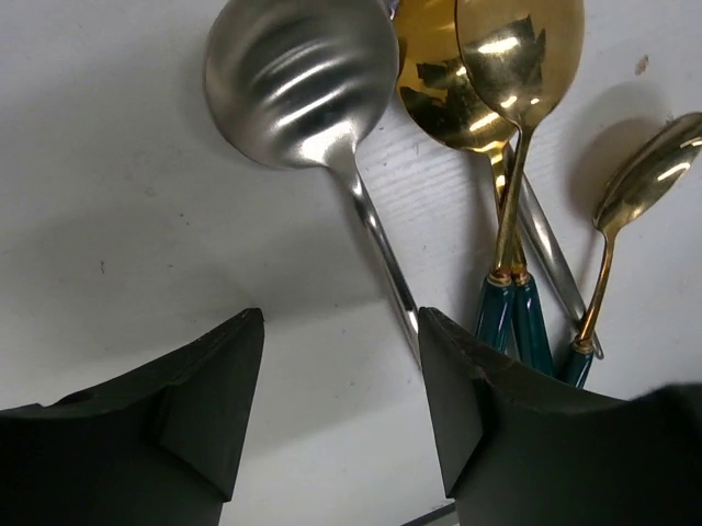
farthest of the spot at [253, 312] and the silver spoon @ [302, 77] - the spot at [253, 312]
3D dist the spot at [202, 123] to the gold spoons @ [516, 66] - 8.5 cm
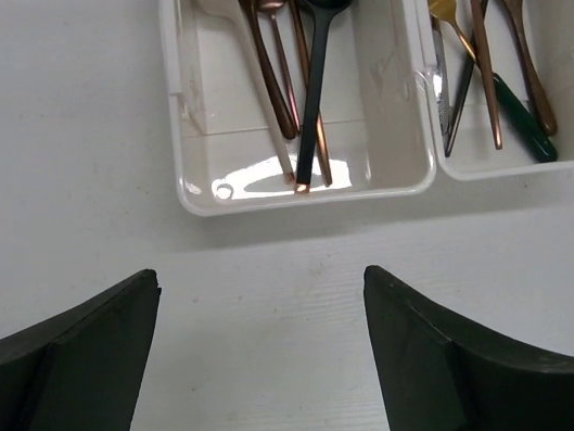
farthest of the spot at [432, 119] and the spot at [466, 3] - the spot at [466, 3]
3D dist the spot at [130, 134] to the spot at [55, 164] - 5.9 cm
